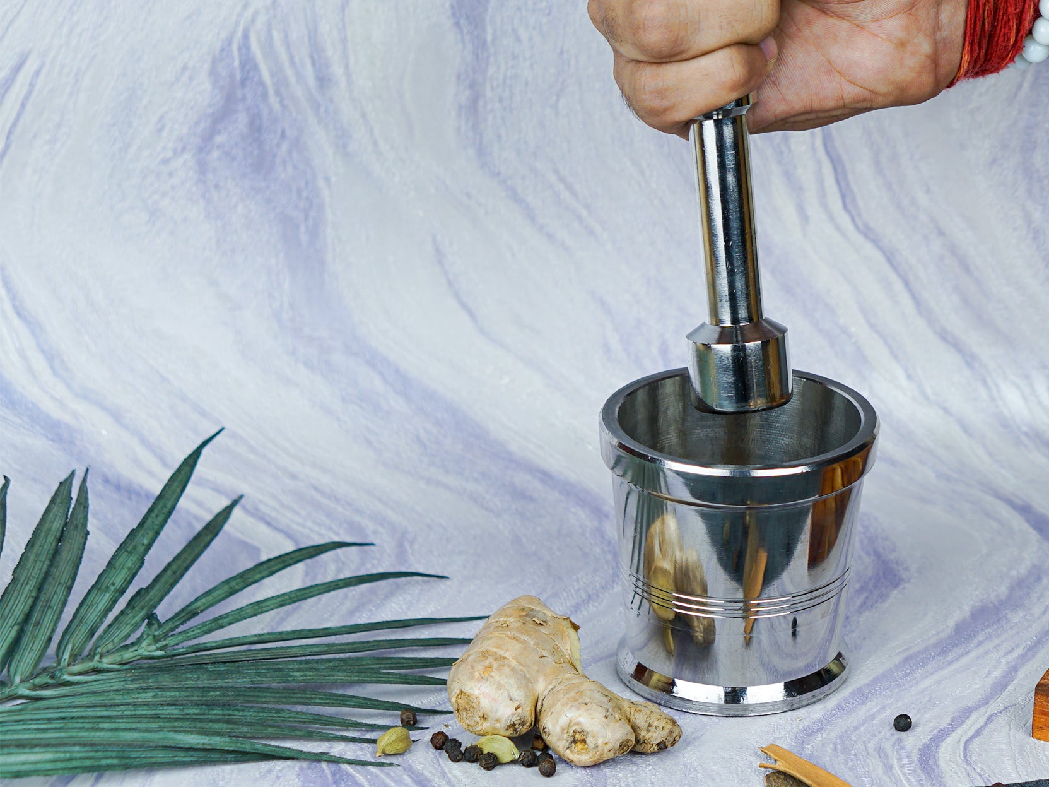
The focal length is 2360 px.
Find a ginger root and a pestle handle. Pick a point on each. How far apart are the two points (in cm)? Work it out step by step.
Ginger root: at (547, 688), depth ~ 61.8 cm
Pestle handle: at (733, 272), depth ~ 63.0 cm
Gap across the image ~ 12.0 cm
Depth gap = 63.0 - 61.8 = 1.2 cm
Straight-line distance = sqrt(gap across the image**2 + depth gap**2) = sqrt(12.0**2 + 1.2**2) = 12.1 cm
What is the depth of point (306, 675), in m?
0.625
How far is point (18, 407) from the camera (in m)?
0.810
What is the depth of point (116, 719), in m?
0.603
